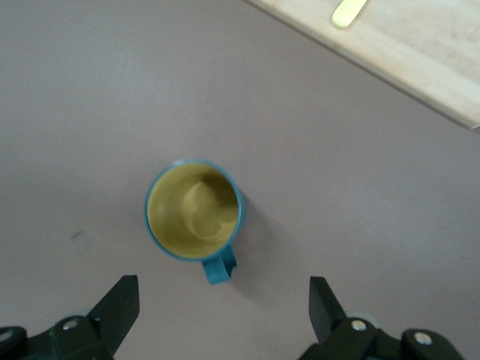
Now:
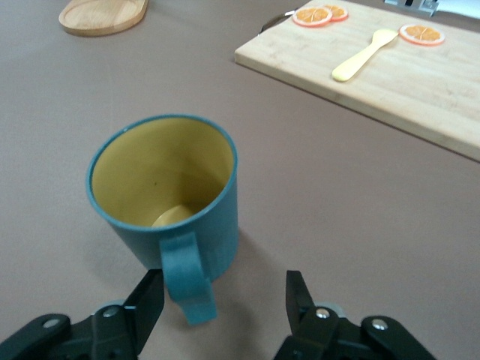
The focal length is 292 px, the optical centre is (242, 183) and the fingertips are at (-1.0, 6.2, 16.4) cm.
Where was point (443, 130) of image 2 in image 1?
[429, 92]
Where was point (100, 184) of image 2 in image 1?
[152, 218]
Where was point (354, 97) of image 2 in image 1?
[352, 50]
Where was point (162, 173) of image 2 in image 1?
[186, 178]
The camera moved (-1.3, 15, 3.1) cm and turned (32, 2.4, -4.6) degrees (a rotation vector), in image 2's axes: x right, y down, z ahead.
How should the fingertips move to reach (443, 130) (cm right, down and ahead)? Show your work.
Match in image 1: (429, 92)
Lens distortion: small
Corrected for the turn = (429, 92) rotated by (-32, -2.4, 4.6) degrees = (412, 274)
Shift in y = 274 - 130 = 144 px
Pixels from centre = 274 - 183 = 91 px
Depth = (focal length * move down - pixels from centre * move ahead) / shift = (292 * 15 - 91 * 3.1) / 144 = (4380 - 282.1) / 144 = 4097.9 / 144 = 28.5 cm
Right of the camera: about 19.9 cm
Down from the camera: about -5.2 cm
Offset = (right, down, depth) - fingertips = (19.9, -5.2, 28.5) - (-1.0, 6.2, 16.4) = (20.9, -11.4, 12.1) cm
Is that point where the fingertips would close? no
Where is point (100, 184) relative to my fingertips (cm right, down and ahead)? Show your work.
Match in image 1: (152, 218)
Lens distortion: small
Corrected for the turn = (152, 218) rotated by (-32, -2.4, 4.6) degrees = (101, 409)
Shift in y = 409 - 184 = 225 px
Pixels from centre = 409 - 183 = 226 px
Depth = (focal length * move down - pixels from centre * move ahead) / shift = (292 * 15 - 226 * 3.1) / 225 = (4380 - 700.6) / 225 = 3679.4 / 225 = 16.4 cm
Right of the camera = (x - centre x) * depth / focal length = (100 - 242) * 16.4 / 292 = -8.0 cm
Down from the camera = (y - centre y) * depth / focal length = (184 - 183) * 16.4 / 292 = 0.1 cm
Offset = (right, down, depth) - fingertips = (-8.0, 0.1, 16.4) - (-1.0, 6.2, 16.4) = (-7.0, -6.1, 0.0) cm
Is that point where the fingertips would close? no
